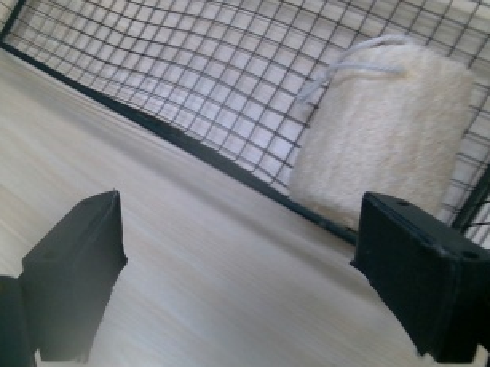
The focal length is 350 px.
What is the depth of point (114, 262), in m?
0.093
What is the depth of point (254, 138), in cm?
21.8
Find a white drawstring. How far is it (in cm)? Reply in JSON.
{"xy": [367, 45], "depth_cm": 15.3}
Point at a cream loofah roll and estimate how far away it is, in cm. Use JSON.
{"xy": [382, 142], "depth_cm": 13.3}
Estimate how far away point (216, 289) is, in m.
0.211
